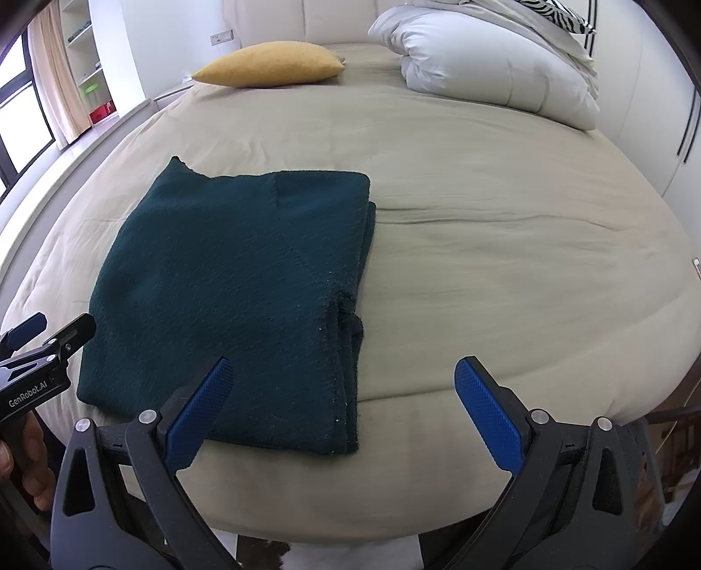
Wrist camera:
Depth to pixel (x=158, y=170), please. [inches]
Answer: The depth is 11.8 in.
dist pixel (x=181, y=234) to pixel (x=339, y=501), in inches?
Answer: ~8.5 in
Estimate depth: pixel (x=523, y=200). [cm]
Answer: Roughly 24.6 cm from the viewpoint.
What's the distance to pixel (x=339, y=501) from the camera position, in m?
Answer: 0.107 m from the camera.
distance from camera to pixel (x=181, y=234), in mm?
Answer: Close to 187 mm.
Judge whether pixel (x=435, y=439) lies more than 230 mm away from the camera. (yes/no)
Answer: No.
